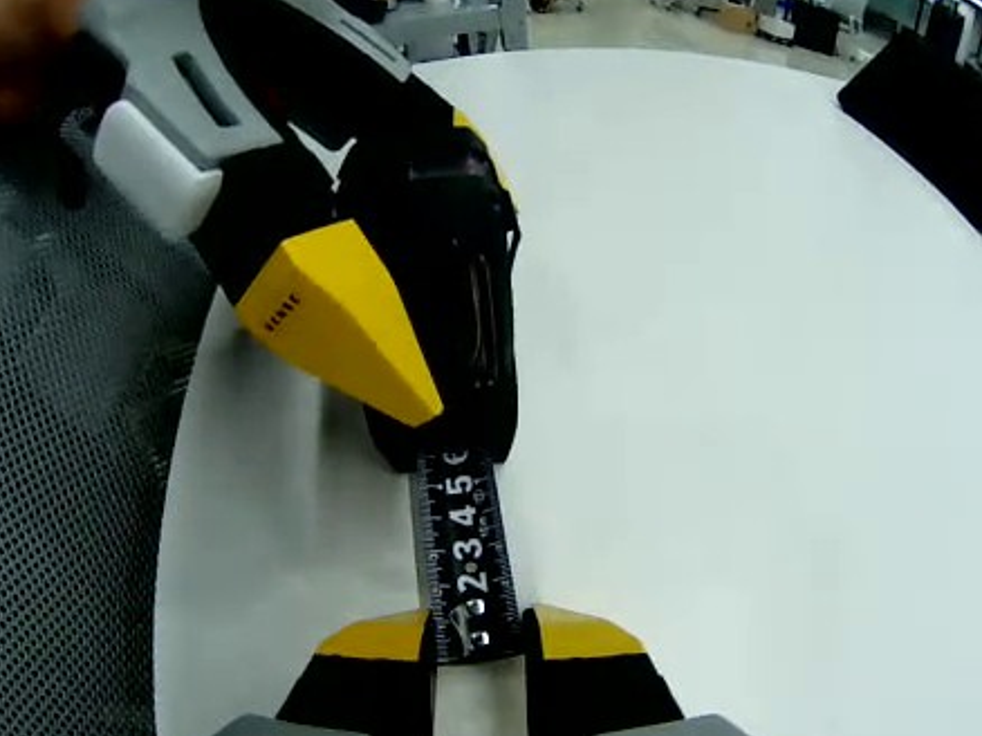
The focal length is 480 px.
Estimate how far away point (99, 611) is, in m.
0.128
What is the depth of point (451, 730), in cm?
10.8
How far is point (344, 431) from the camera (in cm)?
16.6
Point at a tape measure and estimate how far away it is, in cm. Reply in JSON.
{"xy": [465, 575], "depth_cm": 12.0}
